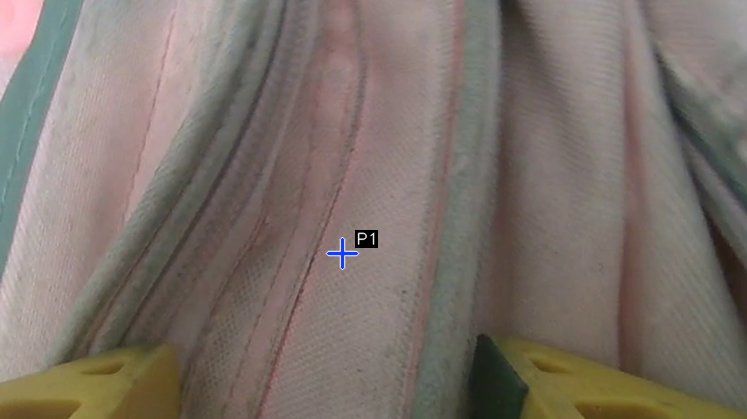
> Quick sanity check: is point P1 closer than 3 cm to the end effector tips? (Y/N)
Y
